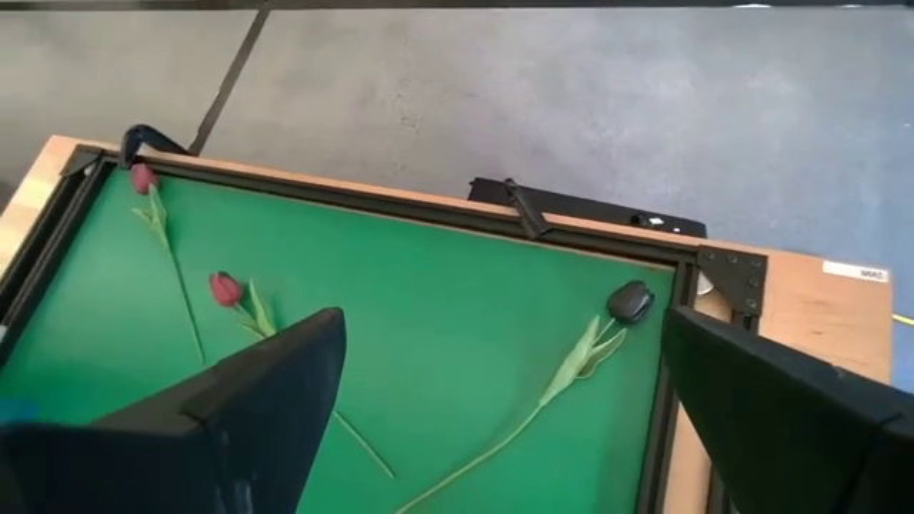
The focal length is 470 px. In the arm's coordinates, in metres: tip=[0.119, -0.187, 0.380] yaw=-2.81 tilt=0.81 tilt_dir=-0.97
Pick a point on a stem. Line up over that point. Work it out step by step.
Stem: pixel (480, 459)
Spot straight below the gripper: (574, 426)
Gap right in the image ~ -0.092 m
Gap up in the image ~ -0.028 m
Image right, in the arm's axes = (cos(yaw), sin(yaw)) = (cos(-2.81), sin(-2.81)) = (-0.946, -0.326)
Image up, in the arm's axes = (-sin(yaw), cos(yaw)) = (0.326, -0.946)
Move = gap right * image right + gap up * image up = -0.092 * (-0.946, -0.326) + (-0.028) * (0.326, -0.946) = (0.078, 0.056) m
Goal = tip + move = (0.119, -0.187) + (0.078, 0.056) = (0.197, -0.131) m
Length of the move = sqrt(0.078**2 + 0.056**2) = 0.096 m
Lined up before moving (within 0.02 m)? 0.096 >= 0.02, so no
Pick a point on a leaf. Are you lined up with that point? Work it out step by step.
Leaf: pixel (566, 373)
Spot straight below the gripper: (574, 426)
Gap right in the image ~ -0.002 m
Gap up in the image ~ 0.048 m
Image right, in the arm's axes = (cos(yaw), sin(yaw)) = (cos(-2.81), sin(-2.81)) = (-0.946, -0.326)
Image up, in the arm's axes = (-sin(yaw), cos(yaw)) = (0.326, -0.946)
Move = gap right * image right + gap up * image up = -0.002 * (-0.946, -0.326) + 0.048 * (0.326, -0.946) = (0.018, -0.045) m
Goal = tip + move = (0.119, -0.187) + (0.018, -0.045) = (0.137, -0.232) m
Length of the move = sqrt(0.018**2 + (-0.045)**2) = 0.048 m
Lined up (within 0.02 m)? 0.048 >= 0.02, so no
